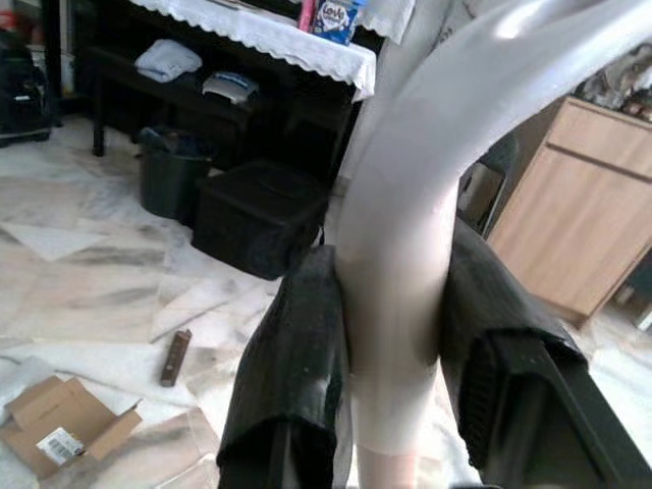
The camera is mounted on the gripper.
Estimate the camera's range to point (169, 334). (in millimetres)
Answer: 1032
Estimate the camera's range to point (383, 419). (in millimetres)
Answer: 90
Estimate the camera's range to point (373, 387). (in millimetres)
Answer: 85
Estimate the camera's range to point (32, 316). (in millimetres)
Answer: 953
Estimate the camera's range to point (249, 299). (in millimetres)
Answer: 1246
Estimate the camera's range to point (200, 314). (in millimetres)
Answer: 1128
